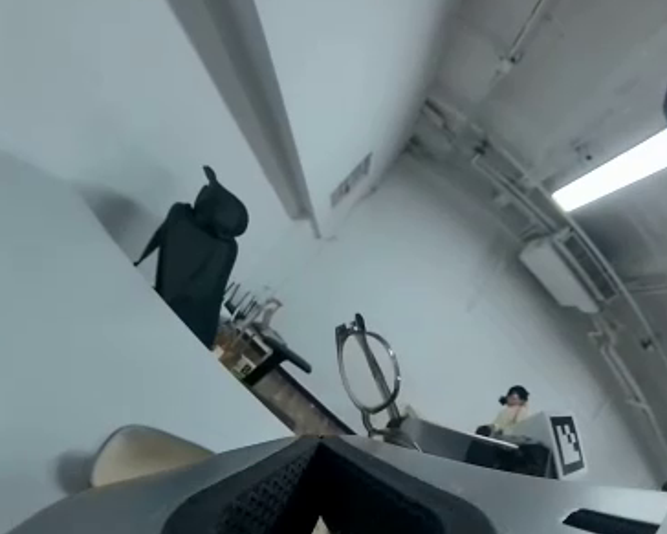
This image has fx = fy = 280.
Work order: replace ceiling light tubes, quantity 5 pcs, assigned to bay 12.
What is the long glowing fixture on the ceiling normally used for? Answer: It is normally used to light up the room.
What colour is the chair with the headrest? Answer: The chair is black.
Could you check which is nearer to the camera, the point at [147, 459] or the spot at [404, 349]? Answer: point at [147, 459]
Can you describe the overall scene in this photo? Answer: The photo shows a tilted, wide-angle view of an indoor room with pale walls, exposed ceiling pipes and a bright light. A dark chair with a headrest stands beyond a white surface, and a metal ring on a stand is near the middle. A person is visible in the background at the lower right, and dark gripper parts fill the bottom edge.
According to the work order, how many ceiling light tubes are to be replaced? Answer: The work order lists 5 pcs.
